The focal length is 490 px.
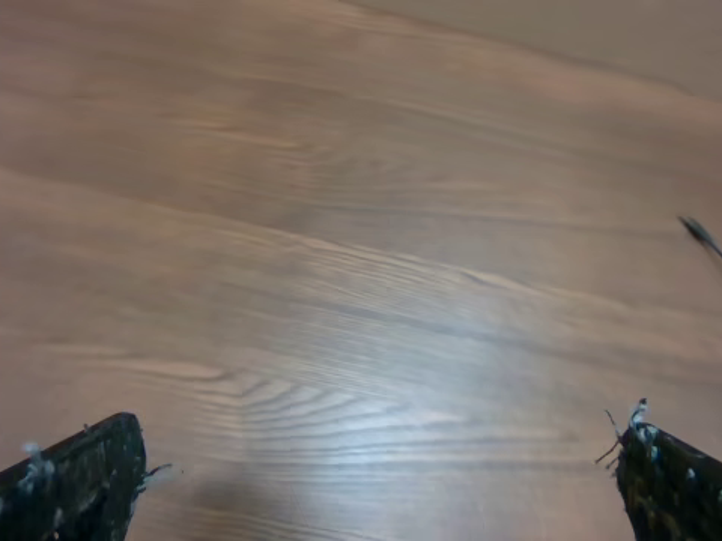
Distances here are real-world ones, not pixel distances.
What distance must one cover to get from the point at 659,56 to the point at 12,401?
889 millimetres

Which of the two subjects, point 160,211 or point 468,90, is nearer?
point 160,211

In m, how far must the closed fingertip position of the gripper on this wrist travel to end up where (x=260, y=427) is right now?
0.406

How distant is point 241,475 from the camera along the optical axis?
1.488 ft

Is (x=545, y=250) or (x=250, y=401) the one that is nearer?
(x=250, y=401)

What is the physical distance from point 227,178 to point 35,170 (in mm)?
204

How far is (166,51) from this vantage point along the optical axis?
0.630 meters

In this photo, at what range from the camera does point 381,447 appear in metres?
0.474

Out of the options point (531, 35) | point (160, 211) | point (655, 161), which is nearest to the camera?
point (160, 211)

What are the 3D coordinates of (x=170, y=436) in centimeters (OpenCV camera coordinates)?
(-17.5, 15.4, 46.0)

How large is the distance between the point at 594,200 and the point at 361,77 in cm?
34.3

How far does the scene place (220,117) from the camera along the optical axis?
0.600 metres

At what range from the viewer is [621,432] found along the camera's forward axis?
19.72 inches

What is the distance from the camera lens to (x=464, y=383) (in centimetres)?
50.5

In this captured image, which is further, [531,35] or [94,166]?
[531,35]

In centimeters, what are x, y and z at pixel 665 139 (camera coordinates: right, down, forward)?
(43.0, -18.6, 66.2)

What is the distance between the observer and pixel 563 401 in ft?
1.664

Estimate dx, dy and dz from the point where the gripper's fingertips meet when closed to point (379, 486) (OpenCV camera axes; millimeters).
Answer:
(14, 170, 365)

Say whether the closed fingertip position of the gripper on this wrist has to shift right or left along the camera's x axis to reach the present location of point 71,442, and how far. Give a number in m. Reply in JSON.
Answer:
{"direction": "left", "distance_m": 0.050}

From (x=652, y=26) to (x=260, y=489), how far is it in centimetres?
74.6

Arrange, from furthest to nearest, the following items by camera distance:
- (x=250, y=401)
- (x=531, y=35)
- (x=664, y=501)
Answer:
(x=531, y=35), (x=250, y=401), (x=664, y=501)

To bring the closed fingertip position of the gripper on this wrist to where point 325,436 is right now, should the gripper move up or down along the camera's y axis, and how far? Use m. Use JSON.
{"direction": "down", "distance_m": 0.126}

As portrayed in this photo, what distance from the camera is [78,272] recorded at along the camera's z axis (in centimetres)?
51.1

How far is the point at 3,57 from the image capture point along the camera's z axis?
60.1 centimetres

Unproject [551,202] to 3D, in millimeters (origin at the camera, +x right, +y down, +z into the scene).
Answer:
(239, -86, 602)

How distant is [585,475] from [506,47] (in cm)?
57.6

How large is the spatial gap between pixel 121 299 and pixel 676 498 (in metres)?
0.519
